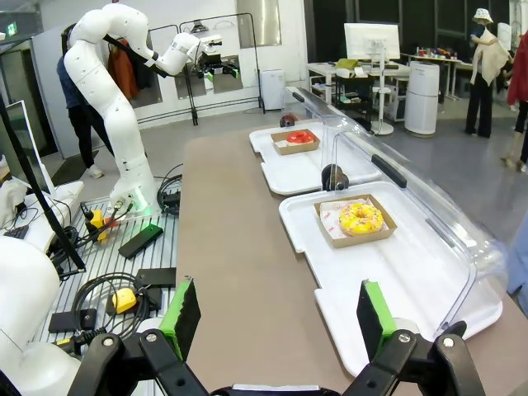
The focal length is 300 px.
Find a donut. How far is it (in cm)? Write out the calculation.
Pixel: (360, 219)
Opposite edges: (339, 219), (383, 219)
Size in pixels = 383 - 339 = 44 px
True size ≈ 9.3 cm
Depth = focal length × true size / size in pixels = 300 × 9.3 / 44 = 63.4 cm
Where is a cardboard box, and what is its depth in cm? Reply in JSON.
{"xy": [351, 241], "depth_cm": 57.2}
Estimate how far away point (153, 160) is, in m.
3.05
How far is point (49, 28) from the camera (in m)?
2.75
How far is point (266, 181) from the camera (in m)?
0.83
